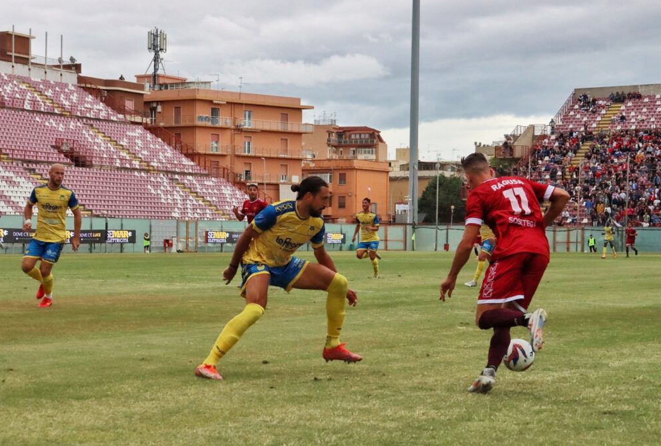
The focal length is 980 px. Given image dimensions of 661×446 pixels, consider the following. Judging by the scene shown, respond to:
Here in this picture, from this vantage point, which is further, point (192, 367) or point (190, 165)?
point (190, 165)

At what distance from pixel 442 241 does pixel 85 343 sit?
56540 mm

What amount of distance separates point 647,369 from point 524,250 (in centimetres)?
209

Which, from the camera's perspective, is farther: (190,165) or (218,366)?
(190,165)

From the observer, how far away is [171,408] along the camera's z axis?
6.95 meters

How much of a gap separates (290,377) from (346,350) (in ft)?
3.34

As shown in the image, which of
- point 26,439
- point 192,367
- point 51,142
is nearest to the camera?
point 26,439

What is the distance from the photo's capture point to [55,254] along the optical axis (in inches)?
657

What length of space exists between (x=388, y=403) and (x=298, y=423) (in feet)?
3.28

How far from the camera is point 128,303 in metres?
16.7

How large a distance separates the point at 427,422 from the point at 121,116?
7130 centimetres

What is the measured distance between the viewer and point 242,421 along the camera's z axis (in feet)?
21.4

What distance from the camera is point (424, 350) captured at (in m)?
10.5

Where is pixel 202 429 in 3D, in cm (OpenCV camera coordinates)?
(-82, 132, 622)

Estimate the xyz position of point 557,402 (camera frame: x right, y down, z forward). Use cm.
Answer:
(169, 134, 726)

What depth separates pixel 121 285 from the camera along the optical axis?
21.6 metres

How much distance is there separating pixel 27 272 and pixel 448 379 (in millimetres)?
10273

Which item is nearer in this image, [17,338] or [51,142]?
[17,338]

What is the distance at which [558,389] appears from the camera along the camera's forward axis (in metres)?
7.87

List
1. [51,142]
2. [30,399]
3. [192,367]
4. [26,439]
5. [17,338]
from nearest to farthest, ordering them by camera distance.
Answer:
[26,439] → [30,399] → [192,367] → [17,338] → [51,142]

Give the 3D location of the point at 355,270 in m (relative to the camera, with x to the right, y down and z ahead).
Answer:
(0.77, 1.47, 30.36)

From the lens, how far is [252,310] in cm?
880

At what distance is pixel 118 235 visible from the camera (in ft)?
177
